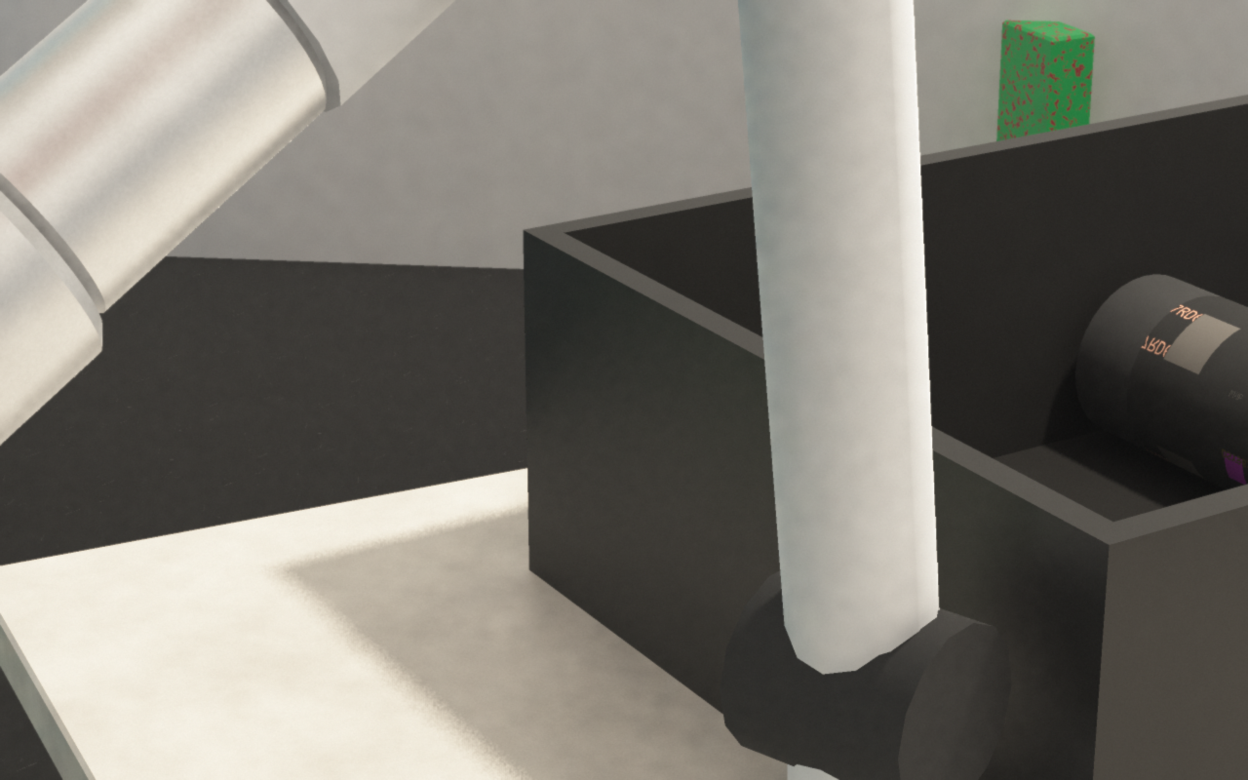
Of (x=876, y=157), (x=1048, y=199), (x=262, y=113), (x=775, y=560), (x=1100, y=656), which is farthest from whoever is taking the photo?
(x=1048, y=199)

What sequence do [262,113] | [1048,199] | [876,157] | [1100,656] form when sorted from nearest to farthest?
[262,113] < [876,157] < [1100,656] < [1048,199]

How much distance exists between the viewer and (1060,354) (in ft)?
4.54

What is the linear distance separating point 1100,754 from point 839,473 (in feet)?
0.49

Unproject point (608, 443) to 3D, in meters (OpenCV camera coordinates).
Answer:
(-0.007, 0.023, 1.172)

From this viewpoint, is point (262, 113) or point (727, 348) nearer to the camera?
point (262, 113)

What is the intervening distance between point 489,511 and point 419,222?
2512 millimetres

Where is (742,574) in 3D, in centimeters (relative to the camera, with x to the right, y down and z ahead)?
(4.9, 7.6, 109.4)

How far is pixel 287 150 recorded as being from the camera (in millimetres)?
3797

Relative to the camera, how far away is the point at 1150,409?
1.33m

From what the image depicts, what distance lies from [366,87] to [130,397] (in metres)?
0.64

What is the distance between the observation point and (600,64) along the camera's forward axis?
3696 millimetres

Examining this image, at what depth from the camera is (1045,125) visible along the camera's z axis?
3551 millimetres

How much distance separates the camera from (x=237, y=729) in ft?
3.67

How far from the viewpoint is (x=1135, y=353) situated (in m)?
1.34

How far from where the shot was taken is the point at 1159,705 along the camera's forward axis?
3.027ft

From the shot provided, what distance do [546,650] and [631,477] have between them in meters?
0.09

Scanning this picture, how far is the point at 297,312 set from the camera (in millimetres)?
3650

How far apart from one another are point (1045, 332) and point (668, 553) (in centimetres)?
32.0

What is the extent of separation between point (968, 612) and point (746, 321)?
335 mm

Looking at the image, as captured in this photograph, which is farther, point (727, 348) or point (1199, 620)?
point (727, 348)

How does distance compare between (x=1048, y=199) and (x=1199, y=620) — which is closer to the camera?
(x=1199, y=620)

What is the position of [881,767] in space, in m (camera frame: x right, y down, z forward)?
(0.086, 0.126, 0.885)
